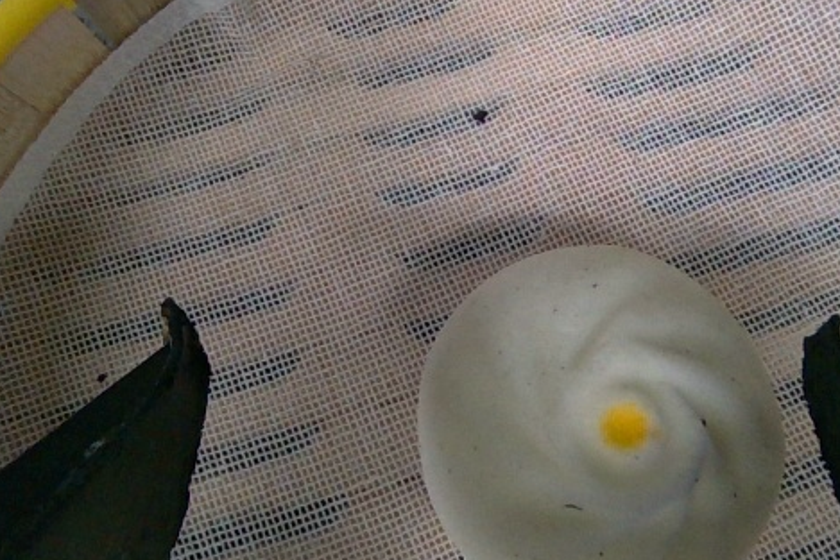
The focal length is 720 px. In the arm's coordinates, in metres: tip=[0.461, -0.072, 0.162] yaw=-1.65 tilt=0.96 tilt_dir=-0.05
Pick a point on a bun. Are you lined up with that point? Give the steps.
Bun: pixel (600, 432)
Going straight down, the gripper lands at: (497, 358)
Error right in the image: about 0.013 m
Error up in the image: about -0.010 m
Image right, in the arm's axes = (cos(yaw), sin(yaw)) = (cos(-1.65), sin(-1.65)) = (-0.079, -0.997)
Image up, in the arm's axes = (-sin(yaw), cos(yaw)) = (0.997, -0.079)
Move = error right * image right + error up * image up = 0.013 * (-0.079, -0.997) + (-0.010) * (0.997, -0.079) = (-0.011, -0.012) m
New position = tip + move = (0.461, -0.072) + (-0.011, -0.012) = (0.450, -0.084) m
Distance to move = sqrt((-0.011)^2 + (-0.012)^2) = 0.016 m
Lined up (within 0.02 m)? 0.016 < 0.02, so yes
